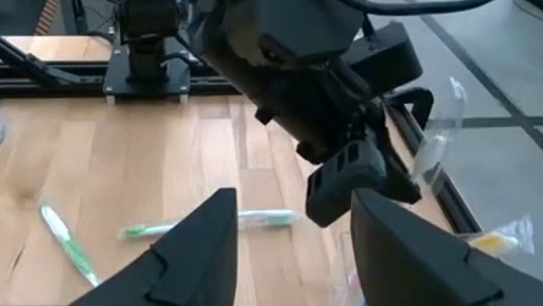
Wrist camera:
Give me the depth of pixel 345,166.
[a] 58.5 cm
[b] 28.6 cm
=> b
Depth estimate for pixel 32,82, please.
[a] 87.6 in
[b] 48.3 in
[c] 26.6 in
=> c
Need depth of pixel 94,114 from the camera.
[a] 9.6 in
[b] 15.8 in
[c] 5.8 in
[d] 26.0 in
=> d
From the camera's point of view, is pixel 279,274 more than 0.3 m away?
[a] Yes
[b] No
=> a
